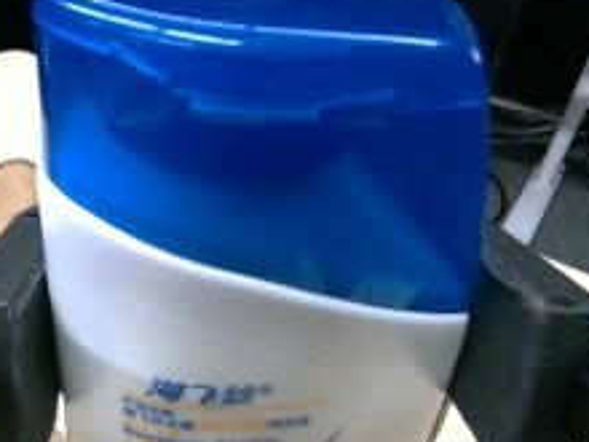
In this picture, how far from the camera is the spot at pixel (555, 376)? Answer: About 7.7 centimetres
Distance of the spot at pixel (528, 97) from the lens? Answer: About 182.6 centimetres
Now find how far the spot at pixel (579, 341) is from the spot at pixel (161, 154). Answer: About 5.4 centimetres
Could you tell me how far apart the spot at pixel (528, 97) and the spot at pixel (365, 352) really are? Answer: About 191.2 centimetres
